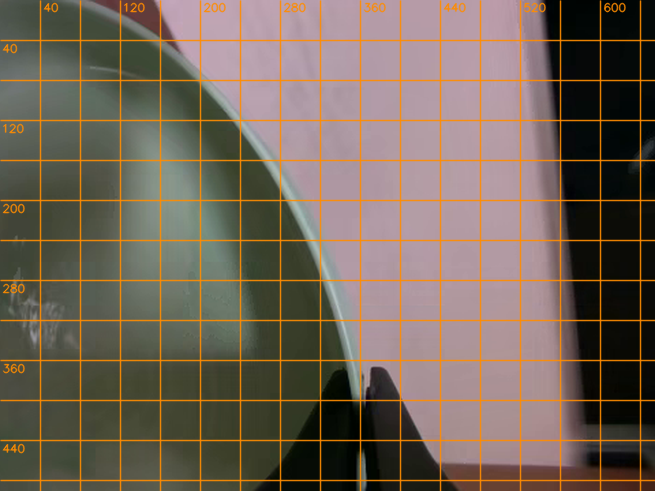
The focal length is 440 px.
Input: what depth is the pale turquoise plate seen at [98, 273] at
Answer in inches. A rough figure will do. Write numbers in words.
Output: five inches
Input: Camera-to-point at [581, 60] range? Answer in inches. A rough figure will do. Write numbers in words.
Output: seventeen inches
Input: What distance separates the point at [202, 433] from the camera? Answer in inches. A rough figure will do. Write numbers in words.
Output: five inches
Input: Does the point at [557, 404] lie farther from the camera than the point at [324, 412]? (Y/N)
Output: Y
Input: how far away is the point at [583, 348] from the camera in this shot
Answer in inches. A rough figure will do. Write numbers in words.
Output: twenty-six inches
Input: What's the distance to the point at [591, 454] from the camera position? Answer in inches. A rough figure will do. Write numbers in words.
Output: thirty-one inches
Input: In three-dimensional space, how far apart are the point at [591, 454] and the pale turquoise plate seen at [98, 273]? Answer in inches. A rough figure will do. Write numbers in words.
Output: thirty-seven inches
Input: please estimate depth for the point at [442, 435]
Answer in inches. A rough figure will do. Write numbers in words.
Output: thirty-three inches
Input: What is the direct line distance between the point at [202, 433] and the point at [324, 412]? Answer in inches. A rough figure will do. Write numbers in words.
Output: three inches
